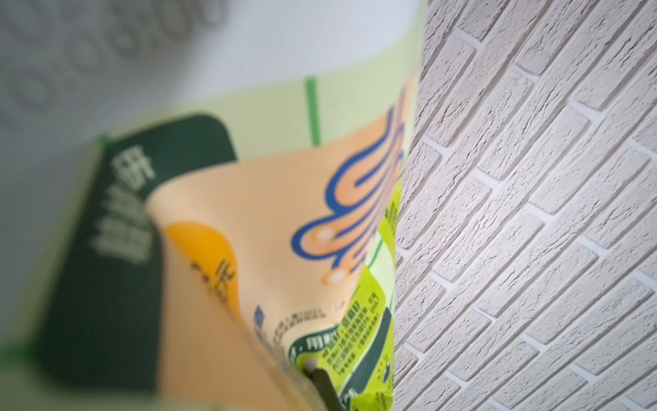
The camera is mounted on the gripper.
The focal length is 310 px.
(1) distance from camera to pixel (644, 244)?
a) 113.0 cm b) 51.7 cm
Solution: b
(2) I want to know how far pixel (642, 207) is from the camera.
a) 50.4 cm b) 91.7 cm
Solution: a
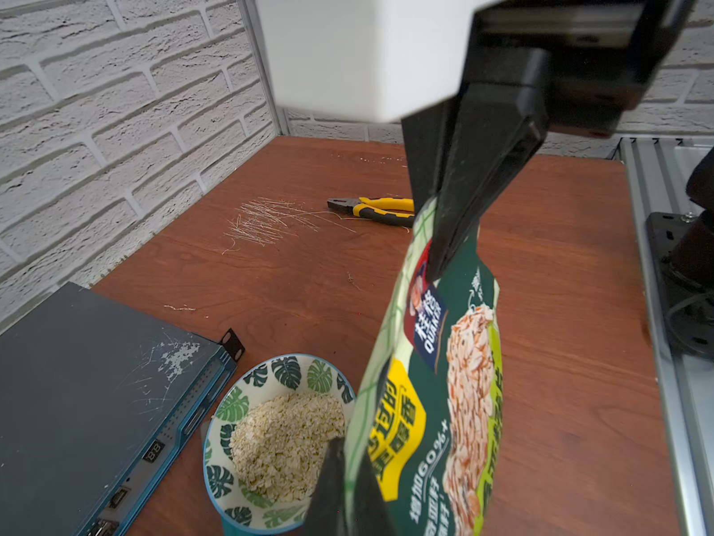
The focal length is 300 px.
(3) distance from camera to pixel (268, 151)?
a) 25.6 cm b) 72.6 cm c) 43.1 cm d) 15.2 cm
Solution: b
(4) I want to know how far pixel (408, 72) is from the camera.
a) 6.5 cm b) 3.0 cm c) 0.6 cm d) 1.4 cm
Solution: a
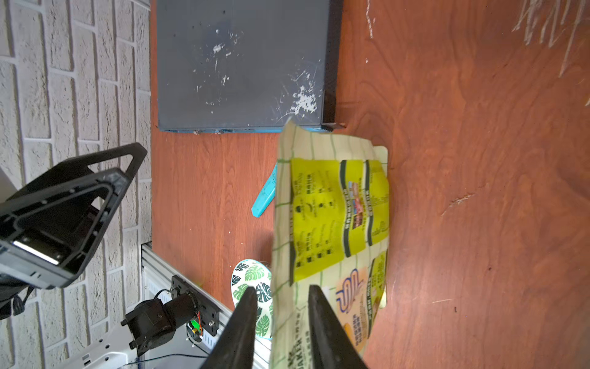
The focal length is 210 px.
(5) distance from camera to pixel (54, 191)?
a) 22.1 cm b) 15.5 cm
Solution: b
(6) I want to know how far pixel (510, 247) is from the camera.
a) 40.3 cm b) 21.4 cm c) 75.8 cm d) 11.4 cm
Solution: b
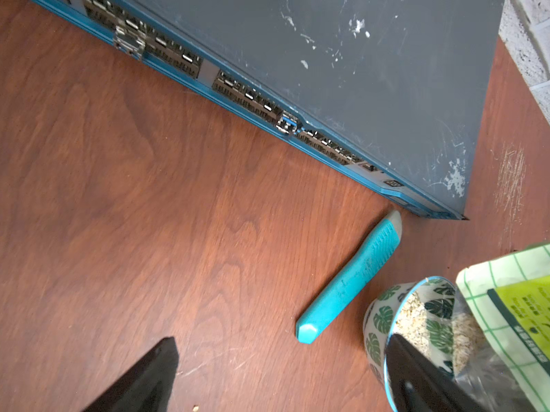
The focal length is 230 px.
(7) distance from camera to pixel (71, 217)?
a) 13.6 cm b) 6.8 cm
Solution: a
(8) I want to know how far pixel (36, 240) is from the camera.
a) 13.0 cm b) 9.3 cm
Solution: a
